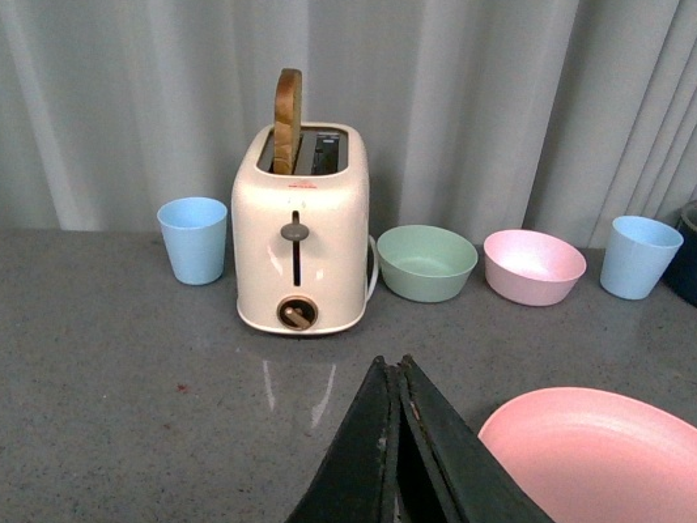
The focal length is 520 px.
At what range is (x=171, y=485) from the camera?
1.262 feet

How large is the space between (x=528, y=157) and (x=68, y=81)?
1.868ft

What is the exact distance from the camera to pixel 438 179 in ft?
2.289

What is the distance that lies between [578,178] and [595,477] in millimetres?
409

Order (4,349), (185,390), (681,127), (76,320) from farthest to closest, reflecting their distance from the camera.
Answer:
(681,127) → (76,320) → (4,349) → (185,390)

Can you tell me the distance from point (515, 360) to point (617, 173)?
322 mm

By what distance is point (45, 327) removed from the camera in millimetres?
535

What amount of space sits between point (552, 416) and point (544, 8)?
420 millimetres

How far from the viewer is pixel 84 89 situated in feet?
2.052

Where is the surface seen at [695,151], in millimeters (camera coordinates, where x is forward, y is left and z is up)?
(672, -444, 142)

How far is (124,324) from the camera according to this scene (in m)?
0.546

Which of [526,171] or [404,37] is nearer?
[404,37]

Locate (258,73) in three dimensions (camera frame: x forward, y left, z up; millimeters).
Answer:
(628, 109, 226)

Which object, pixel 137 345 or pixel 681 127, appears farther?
pixel 681 127

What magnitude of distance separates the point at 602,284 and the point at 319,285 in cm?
38.8

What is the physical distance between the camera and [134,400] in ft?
1.493

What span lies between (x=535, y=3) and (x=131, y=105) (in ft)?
1.578

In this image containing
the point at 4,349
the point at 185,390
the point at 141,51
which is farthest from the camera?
the point at 141,51

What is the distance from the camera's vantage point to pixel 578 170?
2.233ft

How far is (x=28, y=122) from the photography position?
640 millimetres

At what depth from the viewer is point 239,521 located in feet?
1.196

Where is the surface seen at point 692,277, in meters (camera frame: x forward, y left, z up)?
(0.633, -0.416, -0.020)

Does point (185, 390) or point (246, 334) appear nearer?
point (185, 390)
